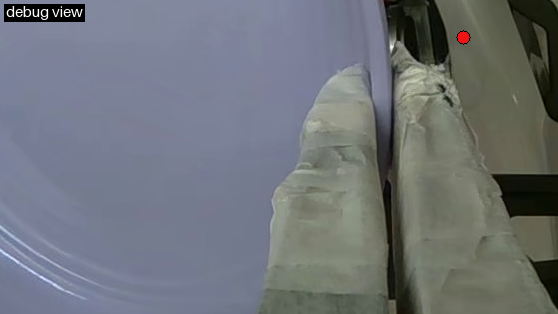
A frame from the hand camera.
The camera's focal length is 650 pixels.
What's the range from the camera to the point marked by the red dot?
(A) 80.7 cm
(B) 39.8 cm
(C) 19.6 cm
A
